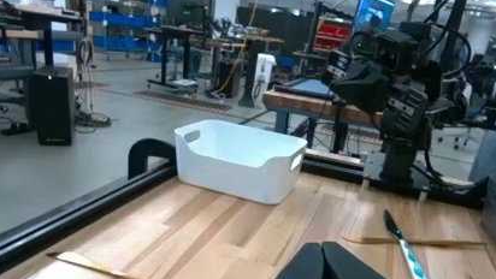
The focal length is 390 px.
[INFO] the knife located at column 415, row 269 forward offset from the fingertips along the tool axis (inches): 12.6
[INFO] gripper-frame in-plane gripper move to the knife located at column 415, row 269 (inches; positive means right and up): [+5.7, -7.7]
